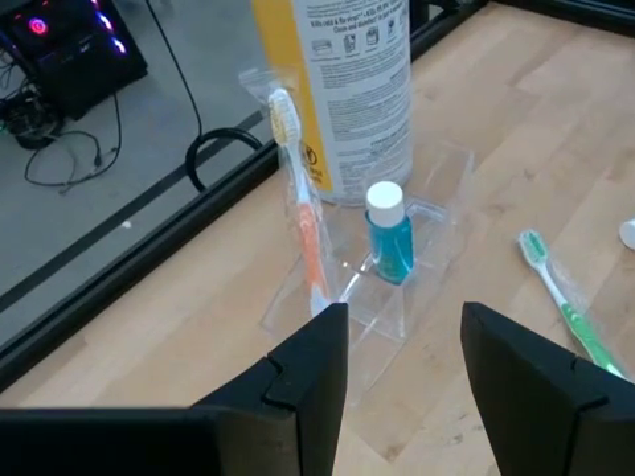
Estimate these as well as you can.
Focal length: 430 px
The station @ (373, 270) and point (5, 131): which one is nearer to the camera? The station @ (373, 270), it seems.
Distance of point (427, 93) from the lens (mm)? Maybe 465 millimetres.
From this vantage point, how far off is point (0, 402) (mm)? Somewhere near 342 millimetres.
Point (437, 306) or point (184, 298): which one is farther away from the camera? My answer is point (184, 298).
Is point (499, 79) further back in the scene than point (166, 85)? No
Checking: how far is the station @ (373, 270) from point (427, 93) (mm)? It comes to 236 millimetres.
